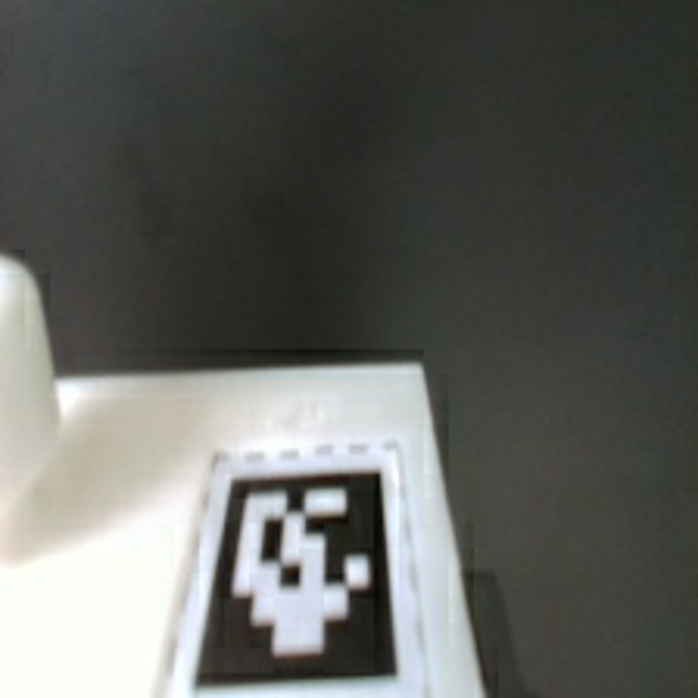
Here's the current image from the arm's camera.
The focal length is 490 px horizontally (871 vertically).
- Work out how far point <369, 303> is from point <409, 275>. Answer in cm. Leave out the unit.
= 1.1
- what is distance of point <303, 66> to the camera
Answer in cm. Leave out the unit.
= 11.7
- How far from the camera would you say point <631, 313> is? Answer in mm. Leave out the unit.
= 129
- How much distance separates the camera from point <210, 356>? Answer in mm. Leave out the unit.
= 136
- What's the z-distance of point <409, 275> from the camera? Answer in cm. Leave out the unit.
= 12.8
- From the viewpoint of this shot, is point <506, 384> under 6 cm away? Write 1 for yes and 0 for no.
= 0
